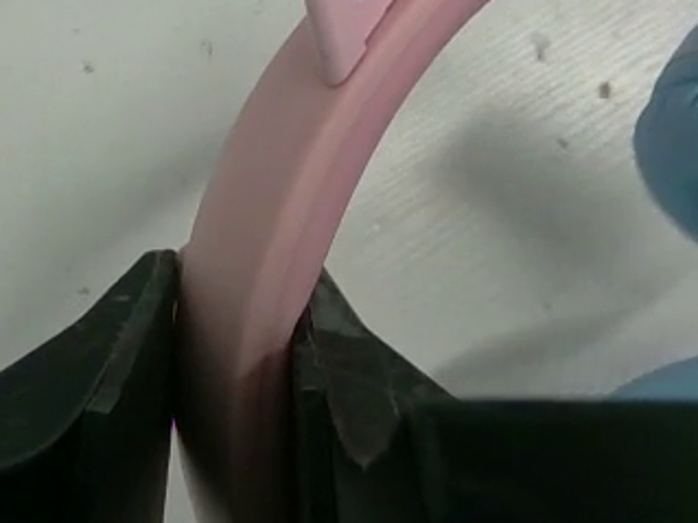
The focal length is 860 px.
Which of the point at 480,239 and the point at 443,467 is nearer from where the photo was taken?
the point at 443,467

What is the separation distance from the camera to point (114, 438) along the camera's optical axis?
0.296 ft

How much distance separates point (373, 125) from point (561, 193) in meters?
0.209

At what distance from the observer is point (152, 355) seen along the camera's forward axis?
0.111 metres

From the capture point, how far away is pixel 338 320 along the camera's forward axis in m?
0.111

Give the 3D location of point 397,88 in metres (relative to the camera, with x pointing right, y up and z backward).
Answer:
(0.006, 0.023, -0.110)

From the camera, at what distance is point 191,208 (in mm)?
298

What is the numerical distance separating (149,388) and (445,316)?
0.205 metres

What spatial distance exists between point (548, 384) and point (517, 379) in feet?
0.035

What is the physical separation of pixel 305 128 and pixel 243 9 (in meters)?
0.201

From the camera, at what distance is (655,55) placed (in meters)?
0.307

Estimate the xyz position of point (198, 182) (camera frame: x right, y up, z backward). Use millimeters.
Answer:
(-54, 28, -298)

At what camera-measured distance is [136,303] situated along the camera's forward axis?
0.117m

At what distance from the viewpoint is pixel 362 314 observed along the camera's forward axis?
304 mm

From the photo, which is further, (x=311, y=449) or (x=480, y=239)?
(x=480, y=239)

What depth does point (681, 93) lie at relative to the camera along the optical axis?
169 millimetres

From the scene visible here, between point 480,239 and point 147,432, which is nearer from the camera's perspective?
point 147,432

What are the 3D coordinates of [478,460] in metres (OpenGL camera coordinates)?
(0.005, -0.008, -0.037)

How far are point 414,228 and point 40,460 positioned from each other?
24.7 cm

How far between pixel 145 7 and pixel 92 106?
0.040m

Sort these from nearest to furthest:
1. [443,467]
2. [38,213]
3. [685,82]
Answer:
1. [443,467]
2. [685,82]
3. [38,213]

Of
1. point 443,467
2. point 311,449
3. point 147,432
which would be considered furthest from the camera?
point 147,432

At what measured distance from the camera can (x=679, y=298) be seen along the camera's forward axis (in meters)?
0.312
